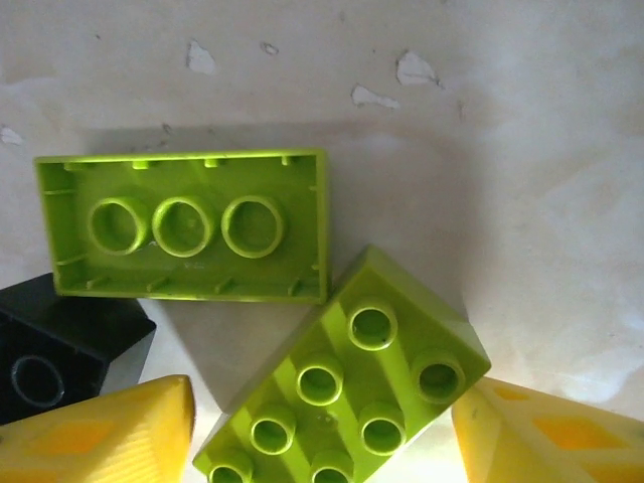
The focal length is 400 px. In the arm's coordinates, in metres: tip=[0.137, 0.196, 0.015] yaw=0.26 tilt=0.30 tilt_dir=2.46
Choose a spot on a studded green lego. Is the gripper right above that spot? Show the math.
Studded green lego: at (352, 391)
Going straight down, the gripper lands at: (324, 395)
Offset right in the picture ≈ 0.008 m
Offset up in the picture ≈ 0.009 m
Picture right, in the arm's axes = (cos(yaw), sin(yaw)) = (cos(0.26), sin(0.26)) = (0.966, 0.257)
Picture up, in the arm's axes = (-sin(yaw), cos(yaw)) = (-0.257, 0.966)
Move = offset right * picture right + offset up * picture up = 0.008 * (0.966, 0.257) + 0.009 * (-0.257, 0.966) = (0.005, 0.011) m
Target = tip + move = (0.137, 0.196) + (0.005, 0.011) = (0.142, 0.207) m
Length of the move = sqrt(0.005^2 + 0.011^2) = 0.012 m
Lined up (within 0.02 m)? 0.012 < 0.02, so yes
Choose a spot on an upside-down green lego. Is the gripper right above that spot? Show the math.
Upside-down green lego: at (186, 226)
Going straight down, the gripper lands at: (324, 395)
Offset right in the picture ≈ -0.031 m
Offset up in the picture ≈ 0.039 m
Picture right, in the arm's axes = (cos(yaw), sin(yaw)) = (cos(0.26), sin(0.26)) = (0.966, 0.257)
Picture up, in the arm's axes = (-sin(yaw), cos(yaw)) = (-0.257, 0.966)
Move = offset right * picture right + offset up * picture up = -0.031 * (0.966, 0.257) + 0.039 * (-0.257, 0.966) = (-0.040, 0.030) m
Target = tip + move = (0.137, 0.196) + (-0.040, 0.030) = (0.097, 0.226) m
Length of the move = sqrt((-0.040)^2 + 0.030^2) = 0.050 m
Lined up (within 0.02 m)? 0.050 >= 0.02, so no
